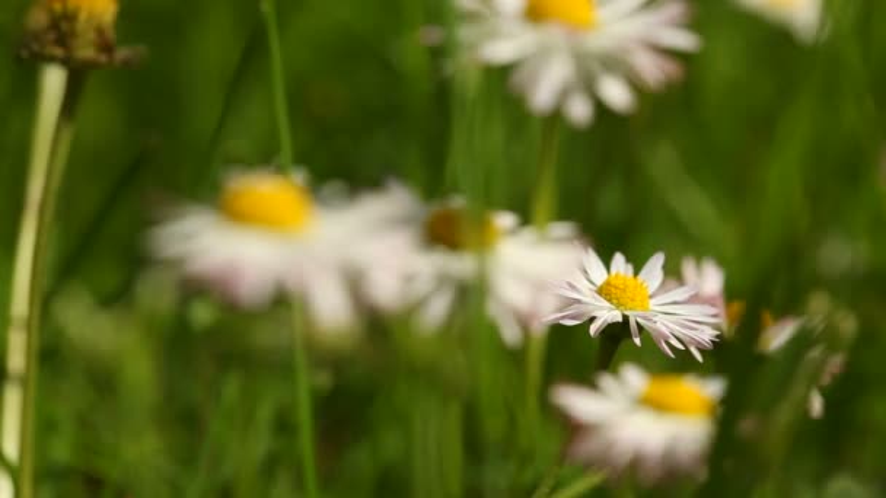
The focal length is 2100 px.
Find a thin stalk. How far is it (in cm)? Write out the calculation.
Location: (534, 382)
Edges: (529, 447), (536, 334)
Size in pixels = sqrt((536 - 529)^2 + (447 - 334)^2) = 113 px
Actual size: about 1.1 cm
Distance from the camera = focal length * actual size / size in pixels = 2100 * 1.1 / 113 = 20.4 cm
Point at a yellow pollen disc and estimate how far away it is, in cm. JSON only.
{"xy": [267, 201], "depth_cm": 19.5}
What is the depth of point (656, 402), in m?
0.173
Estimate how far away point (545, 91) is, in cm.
20.3
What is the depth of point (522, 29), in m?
0.216
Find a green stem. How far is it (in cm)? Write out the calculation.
Location: (547, 175)
Edges: (541, 229), (553, 117)
Size in pixels = sqrt((553 - 541)^2 + (229 - 117)^2) = 113 px
Actual size: about 1.1 cm
Distance from the camera = focal length * actual size / size in pixels = 2100 * 1.1 / 113 = 20.4 cm
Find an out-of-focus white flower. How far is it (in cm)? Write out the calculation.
Location: (283, 243)
Edges: (152, 243), (397, 240)
Size in pixels = sqrt((397 - 152)^2 + (243 - 240)^2) = 245 px
Actual size: about 2.2 cm
Distance from the camera = focal length * actual size / size in pixels = 2100 * 2.2 / 245 = 18.9 cm
